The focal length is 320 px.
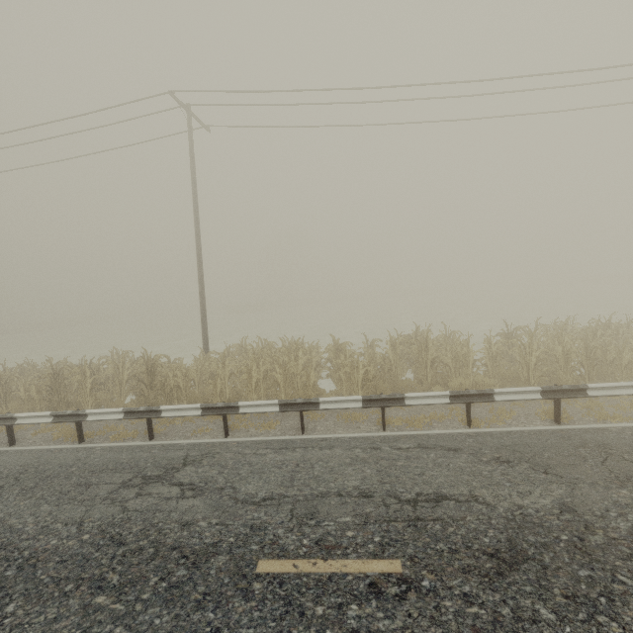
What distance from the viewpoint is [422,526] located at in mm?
4363

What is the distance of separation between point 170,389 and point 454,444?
821 cm

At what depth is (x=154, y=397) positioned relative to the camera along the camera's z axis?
10664 millimetres

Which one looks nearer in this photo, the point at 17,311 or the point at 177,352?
the point at 177,352

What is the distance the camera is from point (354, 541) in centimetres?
420

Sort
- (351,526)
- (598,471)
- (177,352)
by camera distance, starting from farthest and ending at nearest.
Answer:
(177,352), (598,471), (351,526)

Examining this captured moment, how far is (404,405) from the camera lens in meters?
7.41

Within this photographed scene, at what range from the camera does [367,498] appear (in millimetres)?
5027

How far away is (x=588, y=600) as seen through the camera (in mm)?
3223

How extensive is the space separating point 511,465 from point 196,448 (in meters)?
6.51

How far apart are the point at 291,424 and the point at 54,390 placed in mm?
8606

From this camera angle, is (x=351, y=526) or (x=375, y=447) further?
(x=375, y=447)

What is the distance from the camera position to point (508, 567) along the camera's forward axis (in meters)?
3.65

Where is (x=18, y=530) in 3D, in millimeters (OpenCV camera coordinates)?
(-4659, 3346, 4945)

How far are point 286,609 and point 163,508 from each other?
283cm

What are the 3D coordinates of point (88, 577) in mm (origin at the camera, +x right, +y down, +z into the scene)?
(-2873, 3284, 3988)

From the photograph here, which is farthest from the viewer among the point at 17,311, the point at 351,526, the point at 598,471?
the point at 17,311

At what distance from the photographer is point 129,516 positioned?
5059 mm

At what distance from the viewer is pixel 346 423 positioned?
8.42 m

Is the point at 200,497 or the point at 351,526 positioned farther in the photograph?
the point at 200,497

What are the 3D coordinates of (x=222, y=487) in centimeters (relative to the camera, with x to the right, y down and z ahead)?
(-169, 306, 567)
